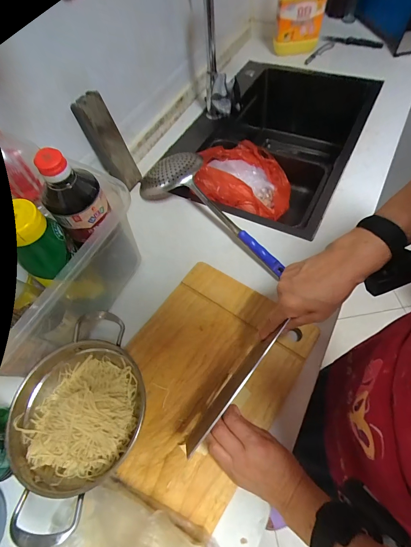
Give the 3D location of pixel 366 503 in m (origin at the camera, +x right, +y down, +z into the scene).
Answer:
(0.181, 0.258, 0.313)

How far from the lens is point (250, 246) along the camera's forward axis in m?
0.549

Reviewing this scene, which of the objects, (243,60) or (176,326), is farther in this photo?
(243,60)

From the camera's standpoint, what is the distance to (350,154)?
685mm

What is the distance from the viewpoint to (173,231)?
0.617m

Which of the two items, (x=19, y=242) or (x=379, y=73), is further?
(x=379, y=73)

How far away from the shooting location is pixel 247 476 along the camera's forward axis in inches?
13.56

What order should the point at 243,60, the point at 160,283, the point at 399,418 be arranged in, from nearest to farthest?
the point at 399,418
the point at 160,283
the point at 243,60

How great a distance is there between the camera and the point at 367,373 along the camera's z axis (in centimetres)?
42.7

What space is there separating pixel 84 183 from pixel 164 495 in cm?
42.5

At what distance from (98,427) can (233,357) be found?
0.693ft

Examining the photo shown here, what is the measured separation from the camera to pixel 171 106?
32.43 inches

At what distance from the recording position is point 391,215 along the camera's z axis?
1.008 feet

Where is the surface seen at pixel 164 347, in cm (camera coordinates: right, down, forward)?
(-6.8, 12.4, 46.6)

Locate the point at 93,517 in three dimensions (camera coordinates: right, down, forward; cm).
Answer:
(-13.6, 29.8, 34.2)

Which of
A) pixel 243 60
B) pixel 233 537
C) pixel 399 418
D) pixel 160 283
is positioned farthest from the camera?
pixel 243 60

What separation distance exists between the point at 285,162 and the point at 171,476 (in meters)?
0.732

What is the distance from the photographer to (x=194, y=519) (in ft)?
1.159

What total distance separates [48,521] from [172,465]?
17.7 cm

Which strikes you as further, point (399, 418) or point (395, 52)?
point (395, 52)

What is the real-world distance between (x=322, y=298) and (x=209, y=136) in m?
0.652

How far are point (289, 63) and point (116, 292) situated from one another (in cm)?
103.8

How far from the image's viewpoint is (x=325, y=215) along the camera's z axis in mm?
603
